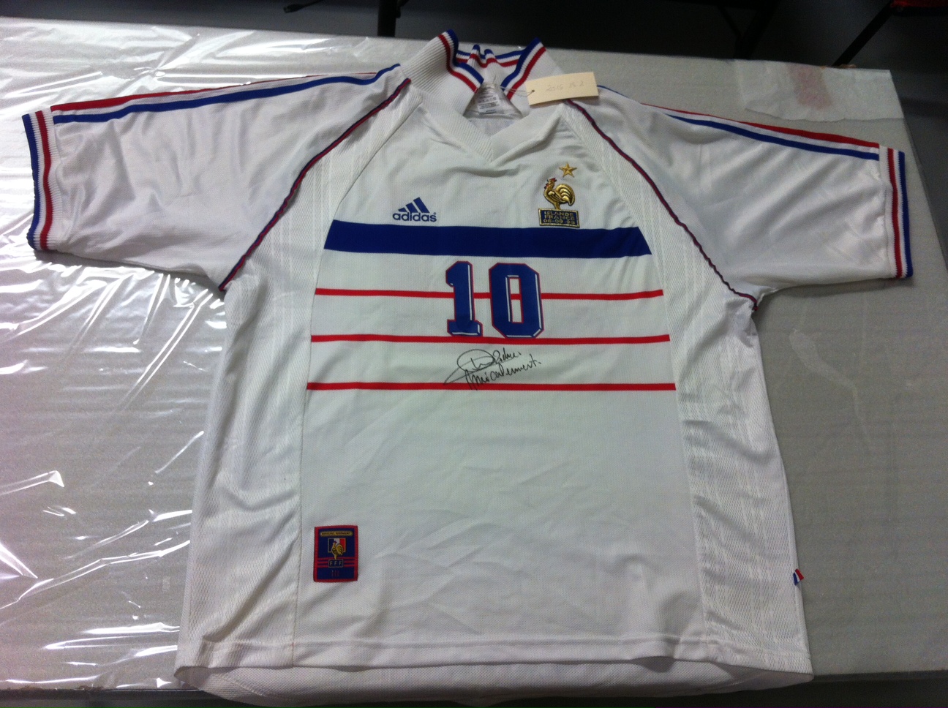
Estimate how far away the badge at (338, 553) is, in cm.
95.9
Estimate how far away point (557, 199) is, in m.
1.171
